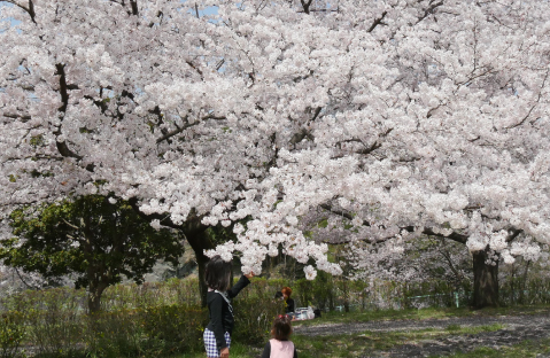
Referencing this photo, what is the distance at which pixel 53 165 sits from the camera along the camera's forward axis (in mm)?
12200

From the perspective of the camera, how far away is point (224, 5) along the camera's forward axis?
10477mm

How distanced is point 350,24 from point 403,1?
1379mm

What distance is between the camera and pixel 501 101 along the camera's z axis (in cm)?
933

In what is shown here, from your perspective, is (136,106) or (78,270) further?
(78,270)

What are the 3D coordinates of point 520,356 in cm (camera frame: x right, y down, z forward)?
(451, 325, 1182)

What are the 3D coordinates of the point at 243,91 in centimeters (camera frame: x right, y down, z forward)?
(-44, -126, 919)

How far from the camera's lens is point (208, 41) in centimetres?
1004

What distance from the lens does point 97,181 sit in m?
11.1

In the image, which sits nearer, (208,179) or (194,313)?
(208,179)

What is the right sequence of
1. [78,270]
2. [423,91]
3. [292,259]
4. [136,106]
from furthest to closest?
[292,259]
[78,270]
[136,106]
[423,91]

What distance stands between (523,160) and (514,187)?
16.9 feet

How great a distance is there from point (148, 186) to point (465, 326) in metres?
9.96

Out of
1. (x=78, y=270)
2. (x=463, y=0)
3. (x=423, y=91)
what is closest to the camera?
(x=423, y=91)

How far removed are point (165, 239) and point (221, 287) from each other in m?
10.6

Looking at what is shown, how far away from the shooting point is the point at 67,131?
987 cm

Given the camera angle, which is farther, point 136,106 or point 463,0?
point 463,0

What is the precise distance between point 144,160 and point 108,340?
3196 millimetres

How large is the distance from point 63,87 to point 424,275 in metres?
16.3

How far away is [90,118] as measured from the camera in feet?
33.5

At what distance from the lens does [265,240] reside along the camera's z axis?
7776mm

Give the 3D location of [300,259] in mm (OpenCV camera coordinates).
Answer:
(307, 960, 7782)

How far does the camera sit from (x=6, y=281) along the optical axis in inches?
879
